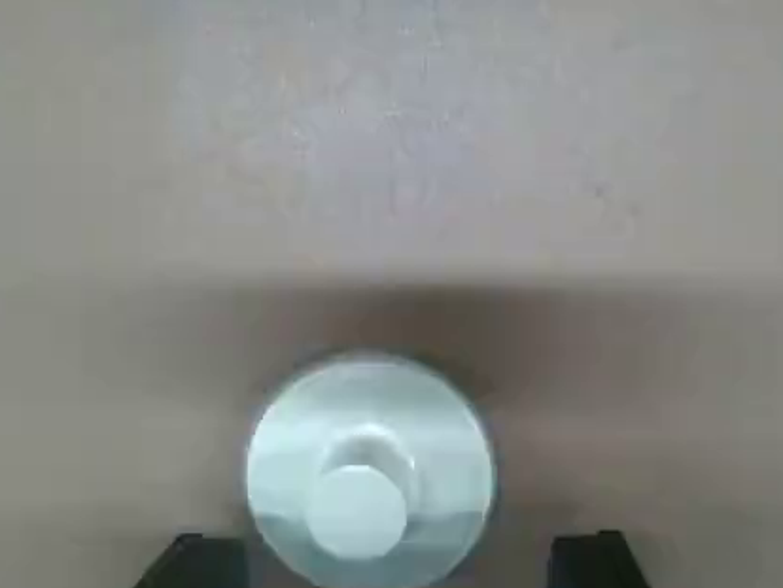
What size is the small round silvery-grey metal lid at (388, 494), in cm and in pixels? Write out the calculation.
Actual size: about 5.9 cm
Endpoints: (282, 388), (456, 562)
Size in pixels = sqrt((456 - 282)^2 + (562 - 388)^2) = 246 px
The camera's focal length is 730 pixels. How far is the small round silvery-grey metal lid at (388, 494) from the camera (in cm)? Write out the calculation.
Depth = focal length * actual size / size in pixels = 730 * 5.9 / 246 = 17.5 cm
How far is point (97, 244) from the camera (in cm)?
17.7
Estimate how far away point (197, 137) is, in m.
0.173
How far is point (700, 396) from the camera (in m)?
0.181
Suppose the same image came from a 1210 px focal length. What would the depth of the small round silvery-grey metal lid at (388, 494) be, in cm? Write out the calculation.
Depth = focal length * actual size / size in pixels = 1210 * 5.9 / 246 = 29.0 cm
